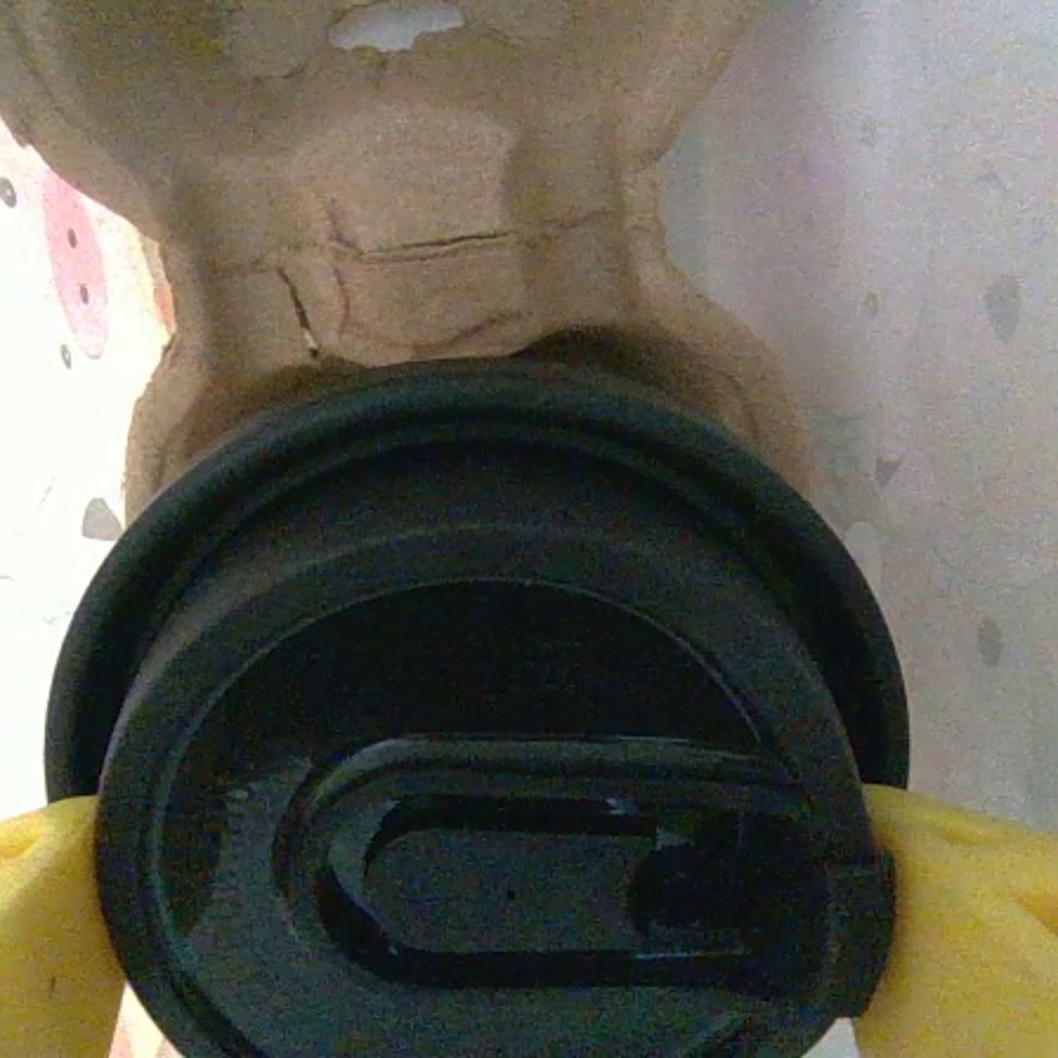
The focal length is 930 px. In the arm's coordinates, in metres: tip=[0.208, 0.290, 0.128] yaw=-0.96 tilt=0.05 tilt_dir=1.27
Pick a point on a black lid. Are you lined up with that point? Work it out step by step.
Black lid: at (480, 728)
Where the gripper would land: (481, 841)
Offset right in the picture ≈ 0.000 m
Offset up in the picture ≈ 0.021 m
Picture right, in the arm's axes = (cos(yaw), sin(yaw)) = (cos(-0.96), sin(-0.96)) = (0.574, -0.819)
Picture up, in the arm's axes = (-sin(yaw), cos(yaw)) = (0.819, 0.574)
Move = offset right * picture right + offset up * picture up = 0.000 * (0.574, -0.819) + 0.021 * (0.819, 0.574) = (0.017, 0.012) m
New position = tip + move = (0.208, 0.290) + (0.017, 0.012) = (0.225, 0.302) m
Distance to move = sqrt(0.017^2 + 0.012^2) = 0.021 m
Lined up (within 0.02 m)? 0.021 >= 0.02, so no
